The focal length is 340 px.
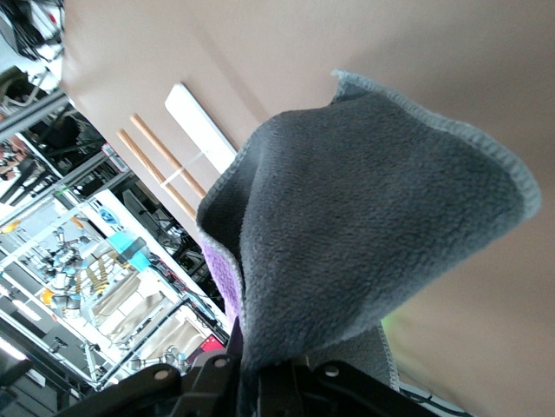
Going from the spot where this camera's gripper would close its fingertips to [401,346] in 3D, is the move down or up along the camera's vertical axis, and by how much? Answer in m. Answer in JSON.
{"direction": "down", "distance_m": 0.250}

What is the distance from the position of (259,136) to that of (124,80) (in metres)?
0.724

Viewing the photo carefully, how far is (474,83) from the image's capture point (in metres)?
0.288

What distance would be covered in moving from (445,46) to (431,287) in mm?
374

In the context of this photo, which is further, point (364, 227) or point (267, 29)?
point (267, 29)

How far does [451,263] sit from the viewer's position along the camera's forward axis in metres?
0.110

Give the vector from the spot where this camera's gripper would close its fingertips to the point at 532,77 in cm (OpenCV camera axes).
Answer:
(20.7, -16.2, 9.5)

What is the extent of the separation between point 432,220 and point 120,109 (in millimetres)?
969

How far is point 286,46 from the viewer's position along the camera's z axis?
1.294 feet

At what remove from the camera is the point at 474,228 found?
0.355ft

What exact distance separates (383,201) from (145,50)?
63.7 cm

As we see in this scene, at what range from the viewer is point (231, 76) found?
19.61 inches

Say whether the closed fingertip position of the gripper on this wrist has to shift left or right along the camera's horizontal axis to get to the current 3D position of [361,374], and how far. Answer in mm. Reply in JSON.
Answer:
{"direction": "right", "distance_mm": 37}

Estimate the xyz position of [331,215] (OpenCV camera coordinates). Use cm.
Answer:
(1.9, 0.2, 12.4)

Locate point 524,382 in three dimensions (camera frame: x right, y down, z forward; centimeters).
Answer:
(39.8, 28.1, 54.2)

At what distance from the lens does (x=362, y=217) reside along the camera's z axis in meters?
0.119

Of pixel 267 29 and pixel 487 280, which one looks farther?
pixel 487 280

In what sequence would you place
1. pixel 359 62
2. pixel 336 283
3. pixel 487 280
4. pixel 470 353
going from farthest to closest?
pixel 470 353 > pixel 487 280 > pixel 359 62 > pixel 336 283

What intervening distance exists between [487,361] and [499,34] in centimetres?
54.1

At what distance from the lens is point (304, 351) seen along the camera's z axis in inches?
4.10

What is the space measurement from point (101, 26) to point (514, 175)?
0.779 m

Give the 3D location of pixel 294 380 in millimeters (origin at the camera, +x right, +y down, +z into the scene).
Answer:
(5, 53, 104)

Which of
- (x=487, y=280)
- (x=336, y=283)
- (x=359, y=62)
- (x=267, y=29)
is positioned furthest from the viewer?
(x=487, y=280)

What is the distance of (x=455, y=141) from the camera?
12.4cm

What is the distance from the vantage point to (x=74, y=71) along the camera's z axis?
94.4 centimetres

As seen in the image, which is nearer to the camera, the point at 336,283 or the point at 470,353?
the point at 336,283

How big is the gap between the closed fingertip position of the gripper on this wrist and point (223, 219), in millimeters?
58
